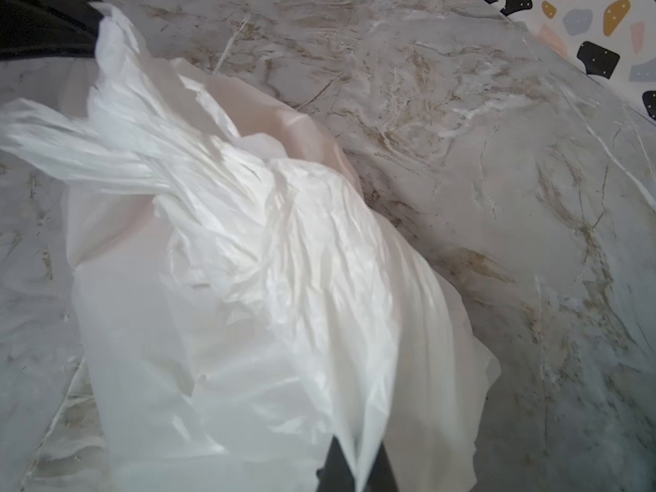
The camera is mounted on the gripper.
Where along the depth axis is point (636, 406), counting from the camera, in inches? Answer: 9.3 in
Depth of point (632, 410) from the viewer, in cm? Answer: 23.5 cm
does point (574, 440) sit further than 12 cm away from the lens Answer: yes
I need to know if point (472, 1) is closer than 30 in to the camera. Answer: yes
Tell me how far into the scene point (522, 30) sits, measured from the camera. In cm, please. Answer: 46.1 cm
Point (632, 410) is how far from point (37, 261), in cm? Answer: 50.6 cm
